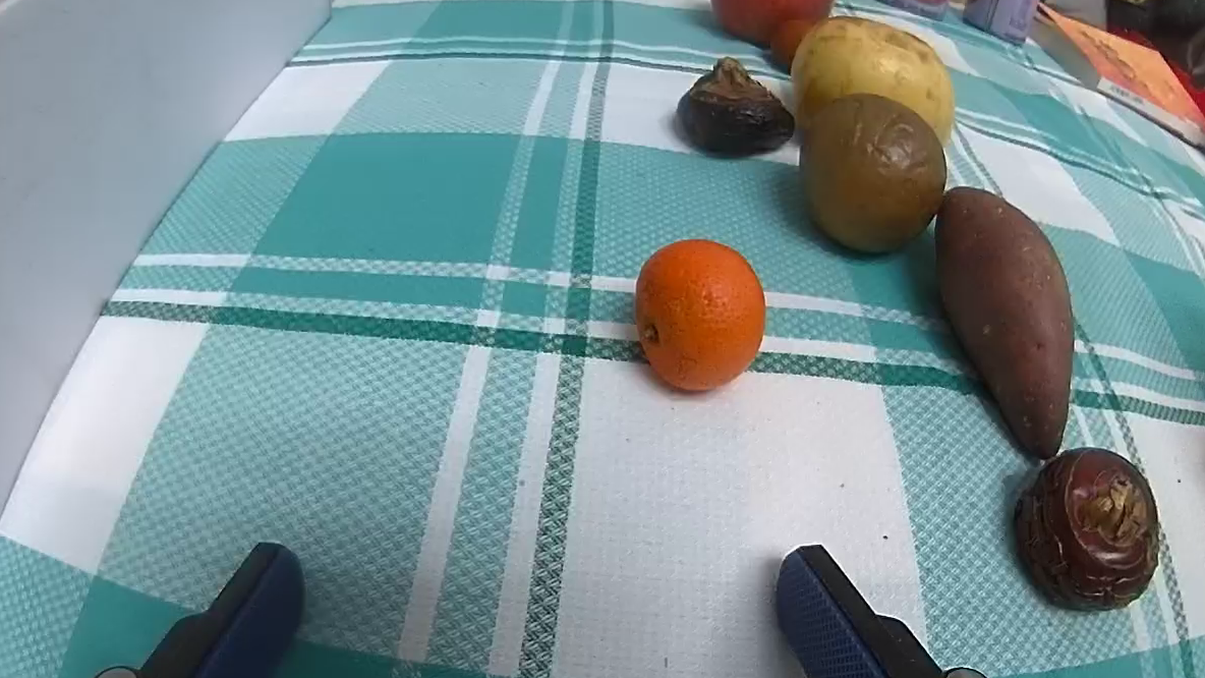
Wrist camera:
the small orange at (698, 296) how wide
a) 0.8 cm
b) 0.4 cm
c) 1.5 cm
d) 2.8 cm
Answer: d)
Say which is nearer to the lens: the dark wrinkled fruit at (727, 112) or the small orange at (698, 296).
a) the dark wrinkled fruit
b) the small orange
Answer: b)
